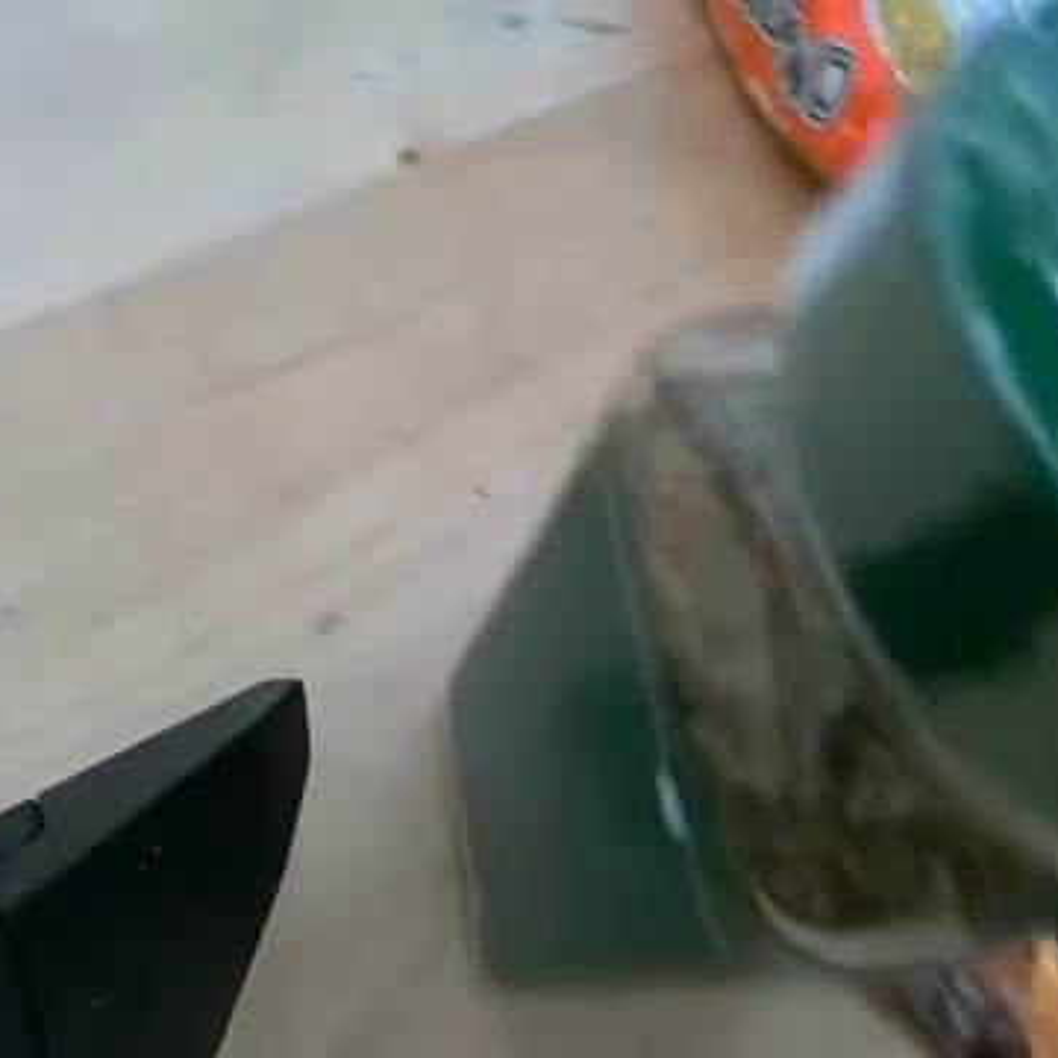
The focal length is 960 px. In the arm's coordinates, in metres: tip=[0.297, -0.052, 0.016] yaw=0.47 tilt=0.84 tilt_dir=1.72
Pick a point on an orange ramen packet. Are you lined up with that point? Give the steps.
Orange ramen packet: at (836, 57)
Going straight down, the gripper lands at: (633, 704)
Error right in the picture ~ 0.046 m
Error up in the picture ~ 0.125 m
Picture right, in the arm's axes = (cos(yaw), sin(yaw)) = (cos(0.47), sin(0.47)) = (0.892, 0.453)
Picture up, in the arm's axes = (-sin(yaw), cos(yaw)) = (-0.453, 0.892)
Move = error right * picture right + error up * picture up = 0.046 * (0.892, 0.453) + 0.125 * (-0.453, 0.892) = (-0.016, 0.132) m
New position = tip + move = (0.297, -0.052) + (-0.016, 0.132) = (0.281, 0.080) m
Distance to move = sqrt((-0.016)**2 + 0.132**2) = 0.133 m
Lined up (within 0.02 m)? 0.133 >= 0.02, so no
